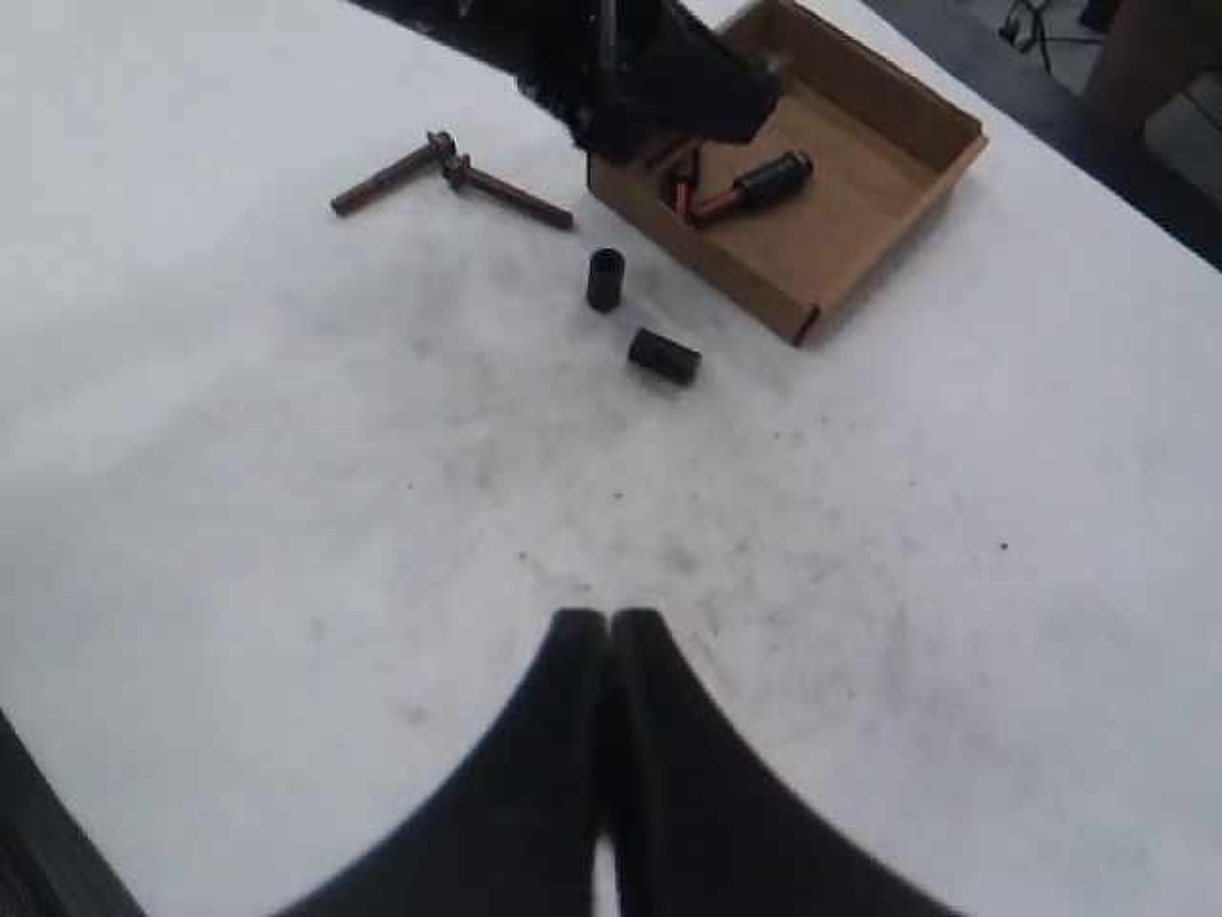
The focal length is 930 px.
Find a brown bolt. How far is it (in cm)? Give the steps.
Pixel: (455, 170)
Edge pixels: (444, 162), (562, 228)
Apparent size = √((562 − 444)² + (228 − 162)²) = 135 px
Real size ≈ 7.1 cm
Depth = focal length × real size / apparent size = 930 × 7.1 / 135 = 48.9 cm
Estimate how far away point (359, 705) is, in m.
0.399
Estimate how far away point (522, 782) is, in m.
0.077
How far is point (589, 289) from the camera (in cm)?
47.7
